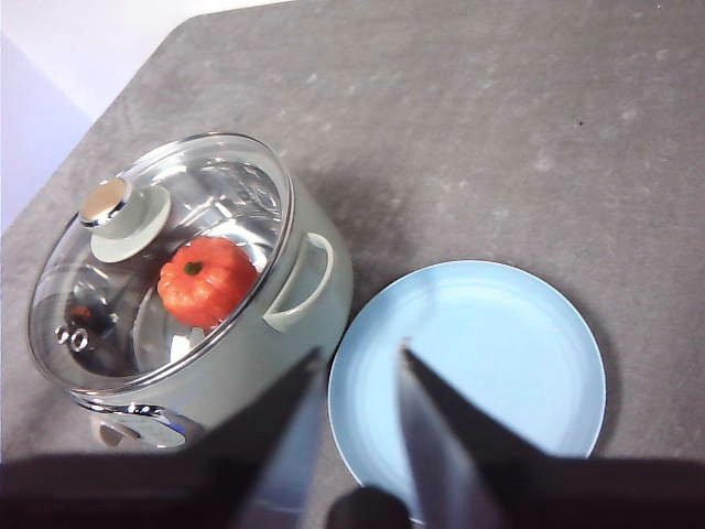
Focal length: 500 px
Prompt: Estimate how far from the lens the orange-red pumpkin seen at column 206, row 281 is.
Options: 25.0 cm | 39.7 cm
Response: 39.7 cm

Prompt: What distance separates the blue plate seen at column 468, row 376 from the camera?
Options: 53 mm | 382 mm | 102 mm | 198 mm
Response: 382 mm

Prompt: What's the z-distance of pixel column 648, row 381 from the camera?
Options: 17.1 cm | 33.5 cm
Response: 33.5 cm

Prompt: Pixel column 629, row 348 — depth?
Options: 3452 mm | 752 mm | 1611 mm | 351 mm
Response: 351 mm

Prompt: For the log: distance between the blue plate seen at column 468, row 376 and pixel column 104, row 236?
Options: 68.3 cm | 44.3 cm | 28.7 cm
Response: 28.7 cm

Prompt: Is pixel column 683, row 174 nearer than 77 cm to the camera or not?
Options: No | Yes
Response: Yes

